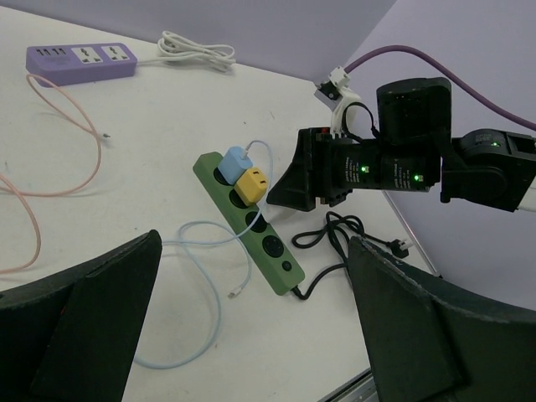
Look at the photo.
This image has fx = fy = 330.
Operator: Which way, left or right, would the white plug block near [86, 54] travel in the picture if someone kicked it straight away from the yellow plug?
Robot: left
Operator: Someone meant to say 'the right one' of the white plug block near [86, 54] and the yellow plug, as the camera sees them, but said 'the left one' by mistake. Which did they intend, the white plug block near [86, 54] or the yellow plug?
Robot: the yellow plug
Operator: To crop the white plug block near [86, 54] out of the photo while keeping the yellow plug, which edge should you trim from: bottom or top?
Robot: top
